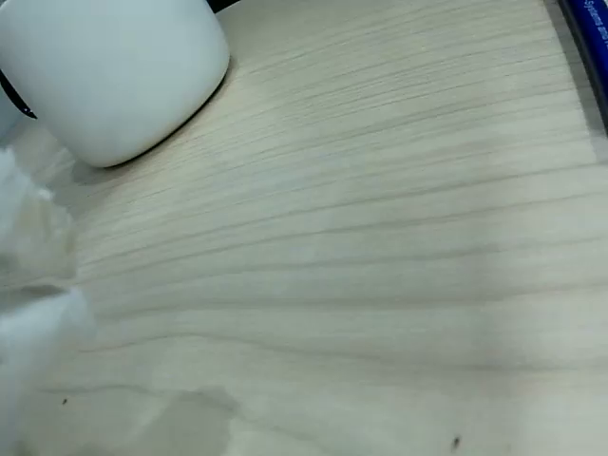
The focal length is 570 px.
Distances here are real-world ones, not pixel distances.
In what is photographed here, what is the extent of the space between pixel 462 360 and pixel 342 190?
0.169 feet

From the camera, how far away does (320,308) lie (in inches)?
3.82

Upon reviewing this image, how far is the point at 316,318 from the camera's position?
96 millimetres

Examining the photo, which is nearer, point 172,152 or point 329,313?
point 329,313

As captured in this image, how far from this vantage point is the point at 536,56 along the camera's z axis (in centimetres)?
11.7

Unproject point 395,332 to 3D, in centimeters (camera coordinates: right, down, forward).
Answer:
(1.0, 1.4, 8.6)

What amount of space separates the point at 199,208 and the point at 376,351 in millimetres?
74

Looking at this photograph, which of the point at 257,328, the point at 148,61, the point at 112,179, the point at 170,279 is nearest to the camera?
the point at 257,328

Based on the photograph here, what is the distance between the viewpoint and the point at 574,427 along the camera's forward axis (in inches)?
2.38

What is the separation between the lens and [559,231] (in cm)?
8.2

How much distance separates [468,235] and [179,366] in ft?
0.195

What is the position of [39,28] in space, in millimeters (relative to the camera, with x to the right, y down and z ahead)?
(-89, -66, 138)

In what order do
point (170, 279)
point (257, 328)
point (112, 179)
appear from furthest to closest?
point (112, 179), point (170, 279), point (257, 328)

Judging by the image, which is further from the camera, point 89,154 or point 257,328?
point 89,154

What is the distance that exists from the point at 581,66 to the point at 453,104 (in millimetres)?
32

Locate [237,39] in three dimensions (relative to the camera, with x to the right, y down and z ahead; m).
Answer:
(-0.041, -0.090, 0.234)

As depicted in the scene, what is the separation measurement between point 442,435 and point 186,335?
0.060 meters

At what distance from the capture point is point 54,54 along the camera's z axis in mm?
147

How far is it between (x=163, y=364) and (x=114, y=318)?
29 mm

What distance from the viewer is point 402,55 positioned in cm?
14.6

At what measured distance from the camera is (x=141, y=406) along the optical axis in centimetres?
10.2

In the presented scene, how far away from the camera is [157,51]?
16.4 centimetres

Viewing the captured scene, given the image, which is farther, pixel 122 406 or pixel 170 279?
pixel 170 279
